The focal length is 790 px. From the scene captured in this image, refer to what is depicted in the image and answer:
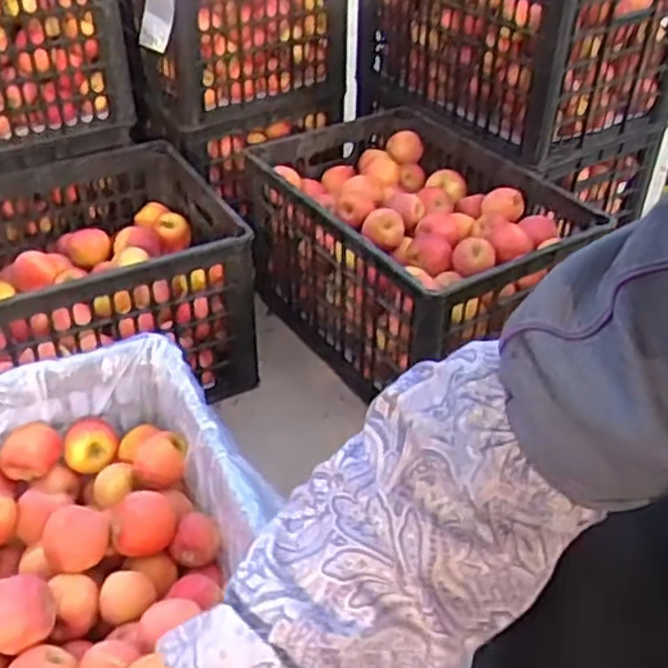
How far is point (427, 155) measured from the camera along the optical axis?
1403 mm

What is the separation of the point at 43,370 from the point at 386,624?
562 mm

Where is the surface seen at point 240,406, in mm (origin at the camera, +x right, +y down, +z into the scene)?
(-138, 107, 1164)

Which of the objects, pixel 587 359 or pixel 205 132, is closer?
pixel 587 359

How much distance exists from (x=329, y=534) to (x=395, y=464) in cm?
4.8

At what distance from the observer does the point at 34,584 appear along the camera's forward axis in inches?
26.17

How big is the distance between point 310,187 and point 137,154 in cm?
28.9

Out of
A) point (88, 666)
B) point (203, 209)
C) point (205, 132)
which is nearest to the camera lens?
point (88, 666)

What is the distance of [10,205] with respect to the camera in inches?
49.70

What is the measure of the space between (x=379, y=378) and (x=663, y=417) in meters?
0.884

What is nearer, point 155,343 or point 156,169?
point 155,343

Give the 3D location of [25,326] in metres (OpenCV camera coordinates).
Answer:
(-0.385, -0.009, 0.980)

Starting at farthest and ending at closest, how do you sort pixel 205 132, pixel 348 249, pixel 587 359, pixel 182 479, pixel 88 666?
pixel 205 132, pixel 348 249, pixel 182 479, pixel 88 666, pixel 587 359

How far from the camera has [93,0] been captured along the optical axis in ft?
3.977

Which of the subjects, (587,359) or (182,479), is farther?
(182,479)

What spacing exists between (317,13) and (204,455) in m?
0.905

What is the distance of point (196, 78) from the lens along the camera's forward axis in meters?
1.303

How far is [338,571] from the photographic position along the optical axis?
15.06 inches

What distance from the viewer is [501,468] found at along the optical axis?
35.4 centimetres

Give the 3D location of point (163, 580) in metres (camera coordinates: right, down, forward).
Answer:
(-0.163, 0.236, 0.758)

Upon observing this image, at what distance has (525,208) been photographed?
1212 mm

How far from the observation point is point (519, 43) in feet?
3.855

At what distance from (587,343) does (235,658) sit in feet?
0.706
